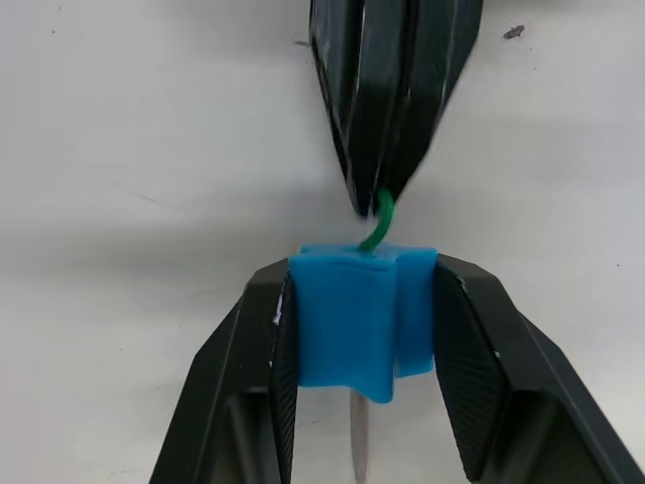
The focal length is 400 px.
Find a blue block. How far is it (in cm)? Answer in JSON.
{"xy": [364, 305], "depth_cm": 8.1}
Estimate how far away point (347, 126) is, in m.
0.078
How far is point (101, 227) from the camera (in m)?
0.099
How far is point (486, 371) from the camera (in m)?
0.061
